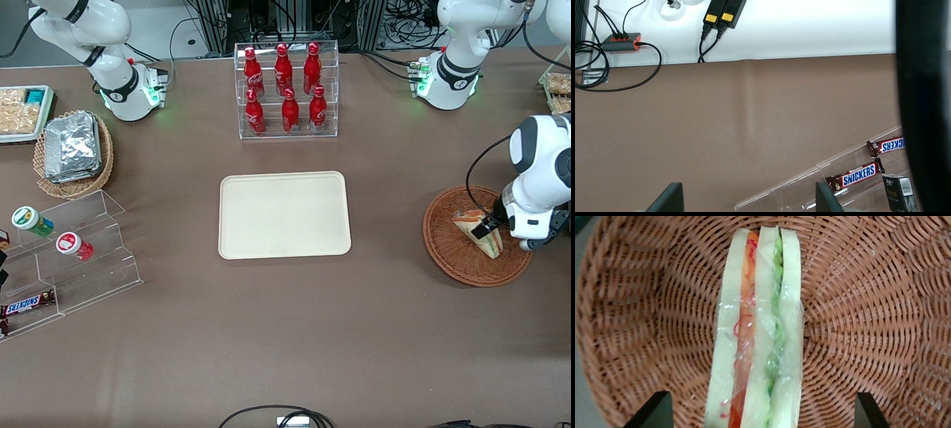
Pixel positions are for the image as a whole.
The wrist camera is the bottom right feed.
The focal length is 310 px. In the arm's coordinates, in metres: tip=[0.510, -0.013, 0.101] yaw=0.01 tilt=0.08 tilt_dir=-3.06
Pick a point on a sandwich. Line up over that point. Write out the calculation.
Sandwich: at (760, 357)
Where the gripper would land: (765, 397)
Offset right in the image ≈ -0.004 m
Offset up in the image ≈ 0.020 m
Image right, in the arm's axes = (cos(yaw), sin(yaw)) = (cos(0.01), sin(0.01)) = (1.000, 0.010)
Image up, in the arm's axes = (-sin(yaw), cos(yaw)) = (-0.010, 1.000)
Move = offset right · image right + offset up · image up = -0.004 · (1.000, 0.010) + 0.020 · (-0.010, 1.000) = (-0.004, 0.020) m
Target = tip + move = (0.510, -0.013) + (-0.004, 0.020) = (0.506, 0.007) m
Distance to move = √((-0.004)² + 0.020²) = 0.02040 m
Lined up already (within 0.02 m)? 0.02040 ≥ 0.02, so no
